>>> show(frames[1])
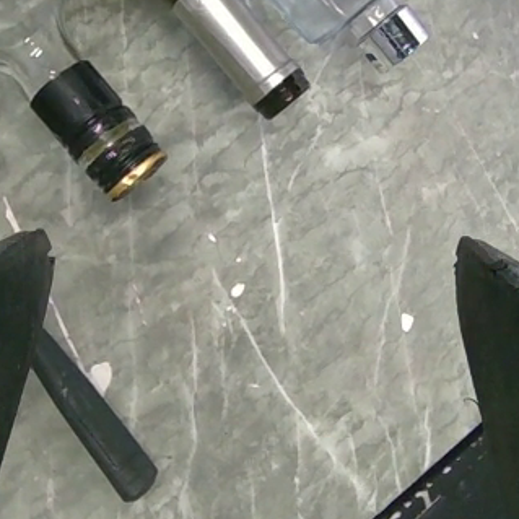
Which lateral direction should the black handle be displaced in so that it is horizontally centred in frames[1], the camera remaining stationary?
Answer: Right.
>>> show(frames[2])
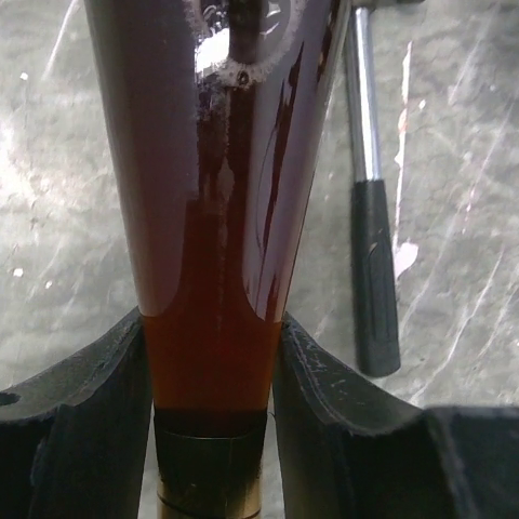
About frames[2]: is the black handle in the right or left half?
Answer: Right.
